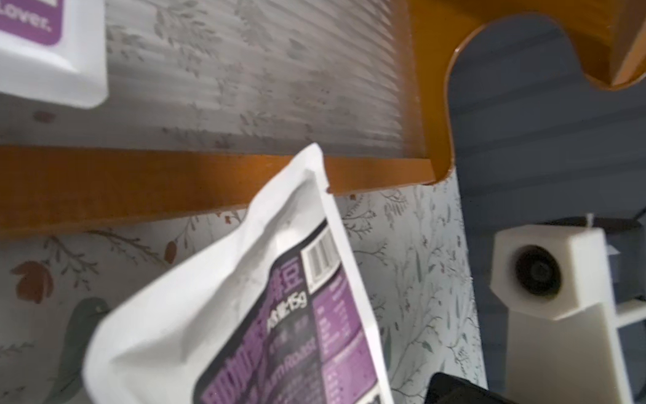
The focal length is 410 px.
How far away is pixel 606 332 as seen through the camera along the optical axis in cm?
15.8

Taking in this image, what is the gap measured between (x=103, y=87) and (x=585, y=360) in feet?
0.58

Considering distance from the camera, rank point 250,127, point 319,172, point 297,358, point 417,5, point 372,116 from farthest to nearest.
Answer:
point 417,5
point 372,116
point 250,127
point 319,172
point 297,358

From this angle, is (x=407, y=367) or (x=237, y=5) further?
(x=407, y=367)

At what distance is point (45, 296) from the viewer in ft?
0.35

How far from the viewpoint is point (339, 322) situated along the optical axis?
0.14 metres

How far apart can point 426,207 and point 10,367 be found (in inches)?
16.33

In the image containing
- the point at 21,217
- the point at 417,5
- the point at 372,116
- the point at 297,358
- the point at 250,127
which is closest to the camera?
the point at 21,217

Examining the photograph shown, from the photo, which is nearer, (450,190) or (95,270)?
(95,270)

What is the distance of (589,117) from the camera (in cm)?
60.4

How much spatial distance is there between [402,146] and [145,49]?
28.3cm

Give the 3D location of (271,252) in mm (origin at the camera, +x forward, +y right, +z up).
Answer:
(111, -15, -13)

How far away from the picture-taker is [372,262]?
12.75 inches

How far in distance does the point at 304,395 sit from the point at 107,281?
72 millimetres

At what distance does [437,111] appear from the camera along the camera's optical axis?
0.41 metres

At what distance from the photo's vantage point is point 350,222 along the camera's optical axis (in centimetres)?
29.8

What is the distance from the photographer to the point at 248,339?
0.09 m

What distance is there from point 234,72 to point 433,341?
0.33 meters

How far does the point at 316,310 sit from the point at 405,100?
308 mm

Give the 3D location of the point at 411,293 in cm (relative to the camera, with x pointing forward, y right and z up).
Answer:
(39.1, 7.6, -7.9)

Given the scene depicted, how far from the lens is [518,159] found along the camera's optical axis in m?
0.64

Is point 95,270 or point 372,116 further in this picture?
point 372,116

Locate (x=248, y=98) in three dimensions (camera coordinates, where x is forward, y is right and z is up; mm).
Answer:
(209, -38, 48)
